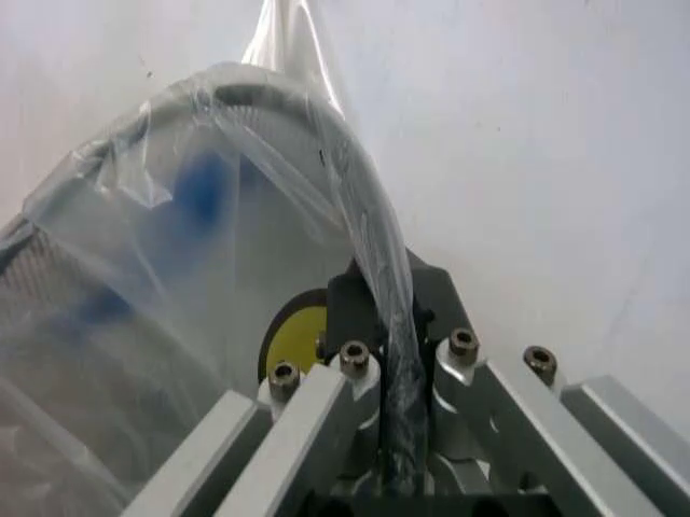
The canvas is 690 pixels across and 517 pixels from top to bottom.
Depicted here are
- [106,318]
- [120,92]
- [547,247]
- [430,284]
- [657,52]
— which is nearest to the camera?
[430,284]

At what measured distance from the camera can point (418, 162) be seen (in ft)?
1.221

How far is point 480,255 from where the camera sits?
36.9cm

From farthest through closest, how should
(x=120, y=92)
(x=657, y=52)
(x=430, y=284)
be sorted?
(x=120, y=92) > (x=657, y=52) > (x=430, y=284)

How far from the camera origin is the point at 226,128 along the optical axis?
15.1cm

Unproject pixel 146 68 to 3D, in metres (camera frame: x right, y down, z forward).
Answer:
(-0.283, -0.210, 0.501)

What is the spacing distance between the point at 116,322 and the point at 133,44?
17.52 inches

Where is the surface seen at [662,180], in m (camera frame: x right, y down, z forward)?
(0.273, -0.051, 0.291)

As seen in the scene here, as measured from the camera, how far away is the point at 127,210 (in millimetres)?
174

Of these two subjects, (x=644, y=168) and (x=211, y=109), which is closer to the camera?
(x=211, y=109)

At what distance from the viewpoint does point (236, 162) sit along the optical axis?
15.9 centimetres

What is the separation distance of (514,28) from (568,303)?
204 millimetres

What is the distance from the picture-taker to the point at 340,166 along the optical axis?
0.386 ft

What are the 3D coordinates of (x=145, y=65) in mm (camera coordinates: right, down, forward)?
(-285, -213, 500)

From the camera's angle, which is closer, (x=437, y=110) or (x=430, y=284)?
(x=430, y=284)

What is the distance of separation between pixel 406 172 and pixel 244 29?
239 millimetres

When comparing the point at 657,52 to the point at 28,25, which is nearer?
the point at 657,52

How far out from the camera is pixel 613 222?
31.3 centimetres

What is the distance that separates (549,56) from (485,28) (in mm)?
58

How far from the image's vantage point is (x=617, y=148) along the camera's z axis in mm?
299

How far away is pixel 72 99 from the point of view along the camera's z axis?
1.912ft

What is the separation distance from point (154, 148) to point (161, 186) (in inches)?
0.56

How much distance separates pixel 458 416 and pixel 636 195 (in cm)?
31.9
